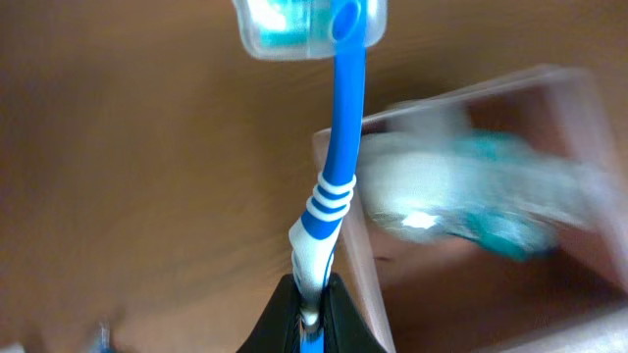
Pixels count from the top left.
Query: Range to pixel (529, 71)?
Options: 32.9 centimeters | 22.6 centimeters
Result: 32.9 centimeters
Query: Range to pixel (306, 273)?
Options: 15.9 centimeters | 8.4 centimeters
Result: 8.4 centimeters
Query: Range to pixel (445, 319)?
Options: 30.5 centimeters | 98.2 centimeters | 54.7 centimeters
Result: 30.5 centimeters
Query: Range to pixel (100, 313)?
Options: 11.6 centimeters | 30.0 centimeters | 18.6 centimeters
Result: 30.0 centimeters
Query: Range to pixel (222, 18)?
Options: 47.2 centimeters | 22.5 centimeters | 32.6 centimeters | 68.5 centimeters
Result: 32.6 centimeters
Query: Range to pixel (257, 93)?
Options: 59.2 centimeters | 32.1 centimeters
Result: 32.1 centimeters
